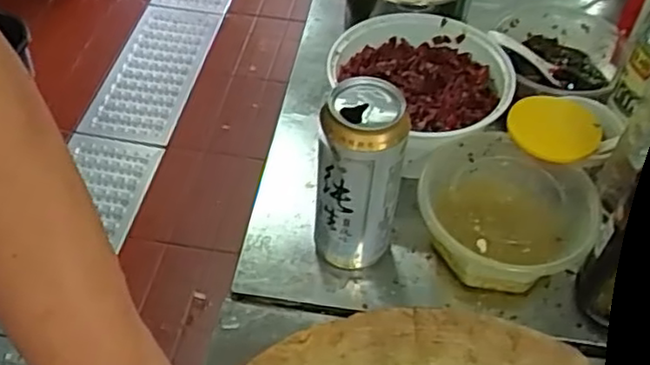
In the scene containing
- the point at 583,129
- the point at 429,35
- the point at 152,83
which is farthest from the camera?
the point at 152,83

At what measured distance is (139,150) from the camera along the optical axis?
1.782 meters

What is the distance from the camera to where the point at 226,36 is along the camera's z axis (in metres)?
2.106

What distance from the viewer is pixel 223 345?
21.36 inches

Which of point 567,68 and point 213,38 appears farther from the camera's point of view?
point 213,38

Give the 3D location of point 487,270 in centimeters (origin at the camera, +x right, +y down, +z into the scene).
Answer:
(12.7, 6.9, 53.3)

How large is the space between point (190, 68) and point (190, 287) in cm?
76.5

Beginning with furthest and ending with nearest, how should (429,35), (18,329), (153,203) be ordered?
(153,203), (429,35), (18,329)

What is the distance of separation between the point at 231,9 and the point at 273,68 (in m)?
0.312

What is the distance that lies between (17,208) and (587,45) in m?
0.609

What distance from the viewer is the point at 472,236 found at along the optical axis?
1.746 ft

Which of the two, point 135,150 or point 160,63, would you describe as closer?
point 135,150

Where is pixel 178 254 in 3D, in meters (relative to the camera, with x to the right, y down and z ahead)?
(-0.338, 0.165, 1.572)

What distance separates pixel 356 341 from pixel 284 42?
1.688m

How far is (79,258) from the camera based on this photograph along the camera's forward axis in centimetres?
37.9

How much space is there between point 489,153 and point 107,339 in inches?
13.96

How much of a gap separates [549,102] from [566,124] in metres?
0.029

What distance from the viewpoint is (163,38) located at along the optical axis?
6.889 ft

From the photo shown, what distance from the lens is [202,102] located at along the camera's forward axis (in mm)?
1959

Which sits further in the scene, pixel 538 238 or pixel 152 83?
pixel 152 83

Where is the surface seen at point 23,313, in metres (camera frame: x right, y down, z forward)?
(-0.159, 0.069, 0.359)

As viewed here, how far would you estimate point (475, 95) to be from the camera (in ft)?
2.132

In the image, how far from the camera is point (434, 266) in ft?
1.962
